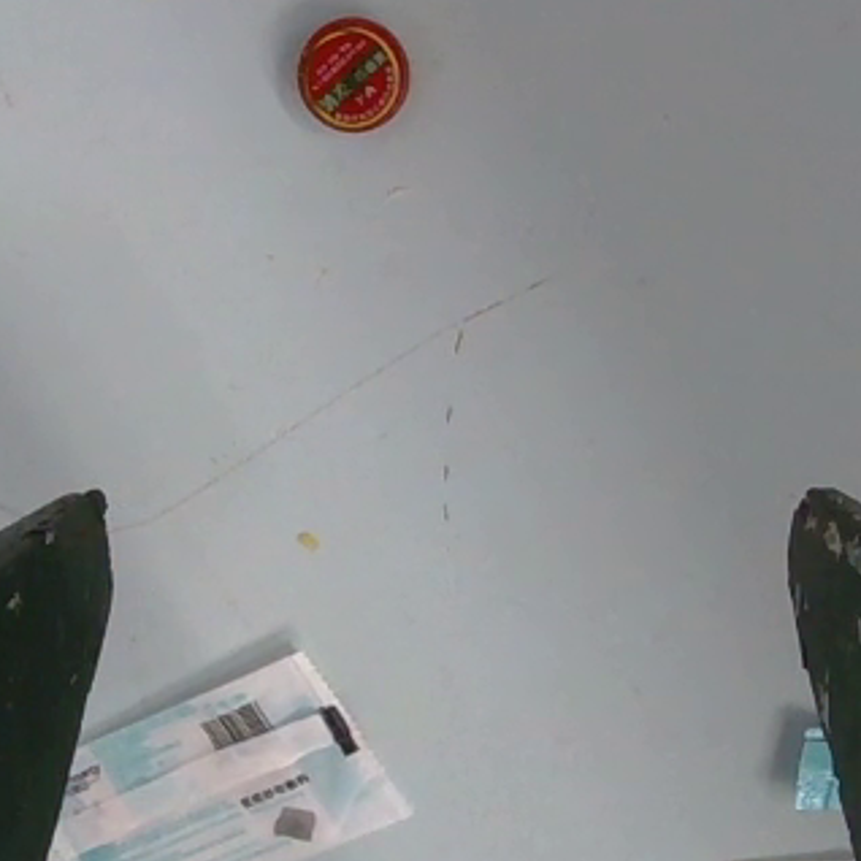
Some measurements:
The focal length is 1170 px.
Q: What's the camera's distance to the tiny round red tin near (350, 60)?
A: 26.9 cm
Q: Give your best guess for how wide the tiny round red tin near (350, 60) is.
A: 2.5 cm
